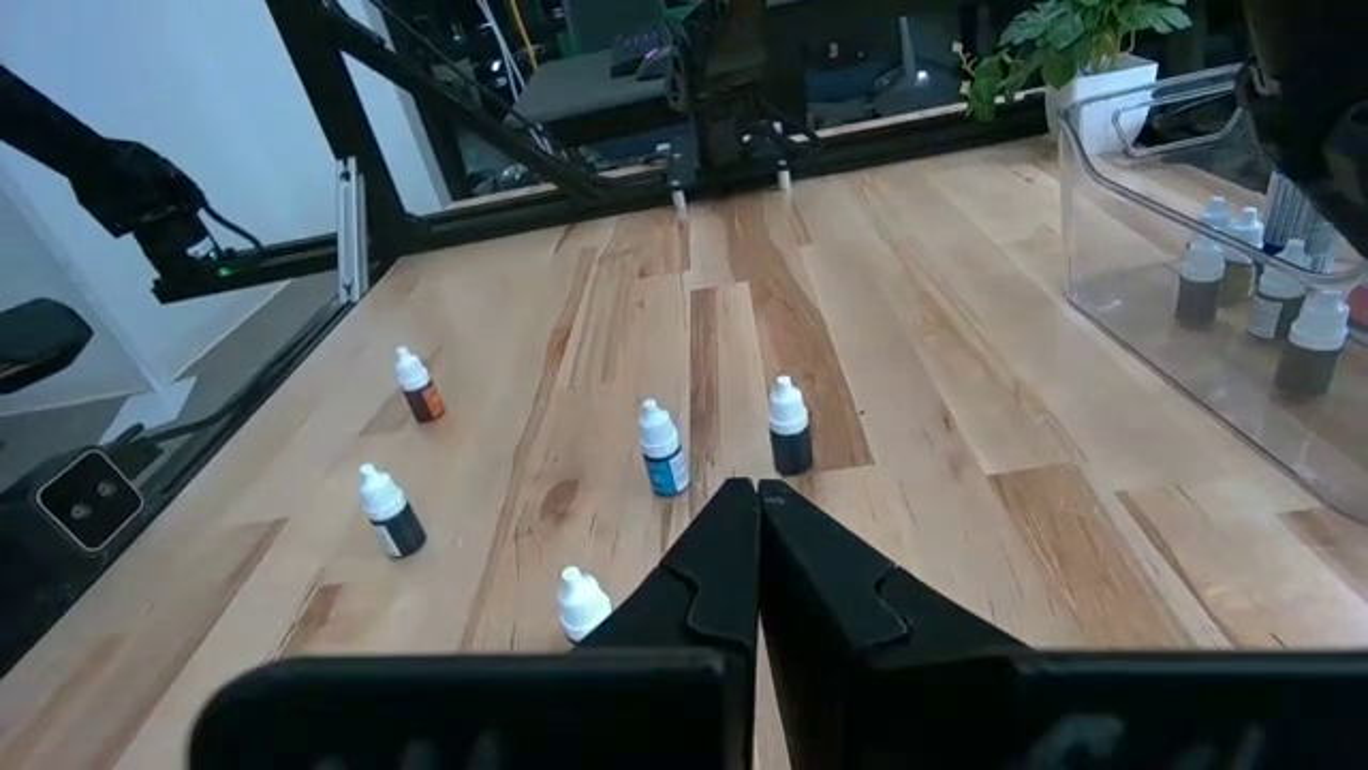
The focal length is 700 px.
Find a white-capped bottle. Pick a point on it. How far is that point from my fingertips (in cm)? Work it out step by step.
Where the fingertips would meet: at (751, 507), depth ~ 10.9 cm
White-capped bottle: at (663, 450), depth ~ 32.3 cm
Forward = object depth - fingertip depth = 32.3 - 10.9 = 21.4 cm
Right of the fingertips ~ -1.9 cm
Down from the fingertips ~ 1.0 cm
Total distance = sqrt(forward**2 + right**2 + down**2) = sqrt(21.4**2 + (-1.9)**2 + 1.0**2) = 21.5 cm
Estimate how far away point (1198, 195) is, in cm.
49.9
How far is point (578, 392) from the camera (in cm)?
43.7
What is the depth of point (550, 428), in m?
0.407
